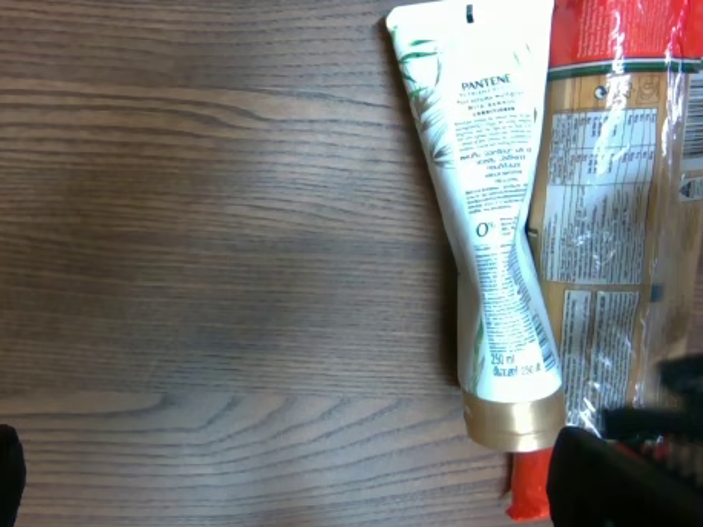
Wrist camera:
<question>Quick one: in the hand's frame, is the white Pantene tube up or down from the tool line, and how far (centimeters)?</question>
<answer>Up 6.8 cm</answer>
<question>how far do I still have to push forward to be even with the white Pantene tube
Answer in centimeters.</question>
<answer>17.3 cm</answer>
<question>How far is the white Pantene tube displaced sideways from the gripper fingers (centimeters)?</question>
<answer>Right 8.6 cm</answer>
